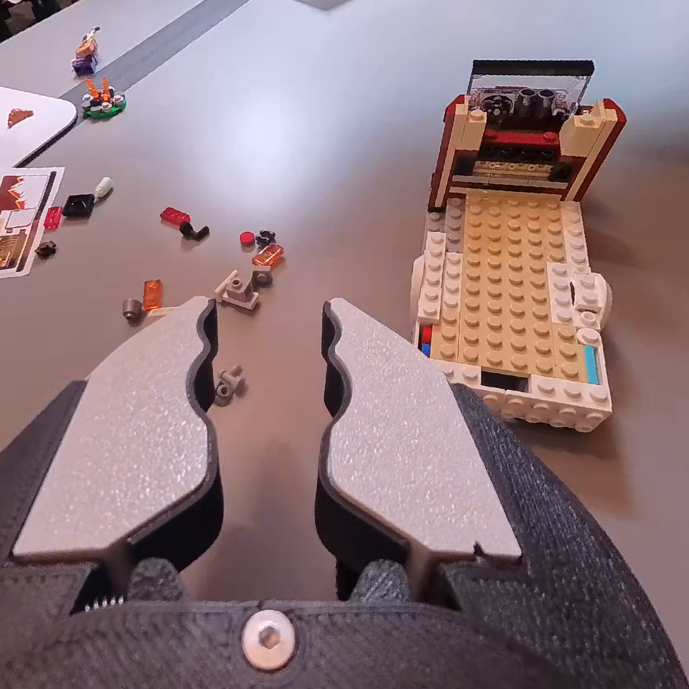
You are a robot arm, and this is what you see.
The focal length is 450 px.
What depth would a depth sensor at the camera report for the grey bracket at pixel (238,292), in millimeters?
200 mm

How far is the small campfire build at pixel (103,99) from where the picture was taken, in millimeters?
301 mm

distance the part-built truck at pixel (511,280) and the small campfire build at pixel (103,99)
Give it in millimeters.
309 mm

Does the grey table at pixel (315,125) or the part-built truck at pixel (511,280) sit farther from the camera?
The grey table

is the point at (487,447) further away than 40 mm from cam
Yes

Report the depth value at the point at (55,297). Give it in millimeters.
208 mm

